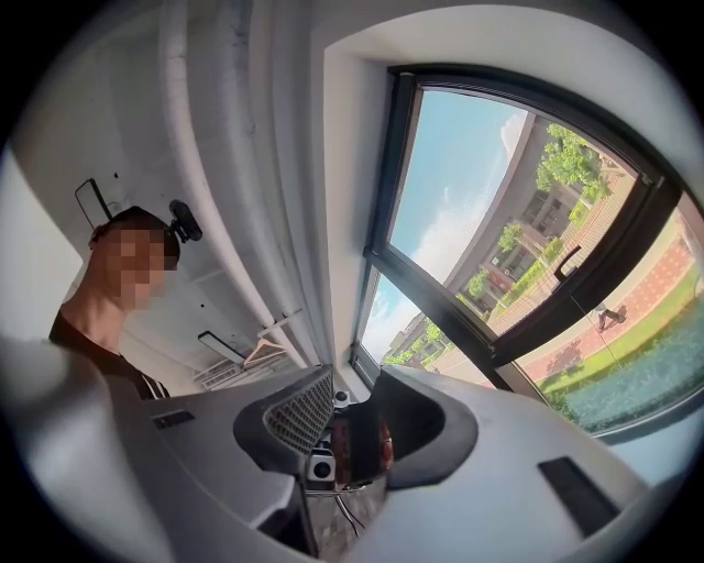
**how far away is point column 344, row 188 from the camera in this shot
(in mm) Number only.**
589

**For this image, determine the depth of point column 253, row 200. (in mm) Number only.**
580

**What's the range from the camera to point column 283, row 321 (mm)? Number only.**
1172

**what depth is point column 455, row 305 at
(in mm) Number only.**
586

